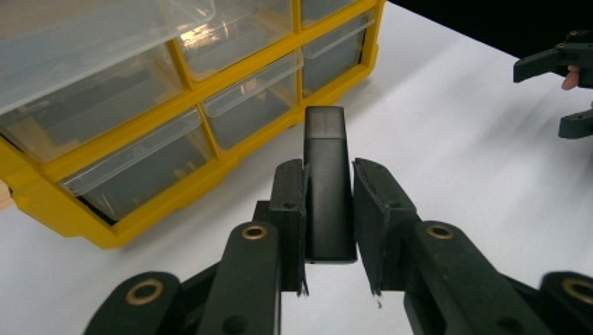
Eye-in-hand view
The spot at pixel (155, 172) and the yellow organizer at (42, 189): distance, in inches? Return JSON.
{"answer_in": 3.5}
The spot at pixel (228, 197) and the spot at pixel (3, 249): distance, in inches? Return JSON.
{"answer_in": 8.8}
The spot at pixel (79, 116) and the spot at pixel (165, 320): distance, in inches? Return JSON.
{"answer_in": 8.0}
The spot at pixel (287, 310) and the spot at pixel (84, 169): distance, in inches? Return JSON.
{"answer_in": 7.7}
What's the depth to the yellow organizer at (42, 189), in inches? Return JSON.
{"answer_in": 8.0}
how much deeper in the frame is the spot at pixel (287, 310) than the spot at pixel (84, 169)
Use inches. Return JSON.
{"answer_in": 1.6}
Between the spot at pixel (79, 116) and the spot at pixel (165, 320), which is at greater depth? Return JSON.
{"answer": "spot at pixel (79, 116)"}
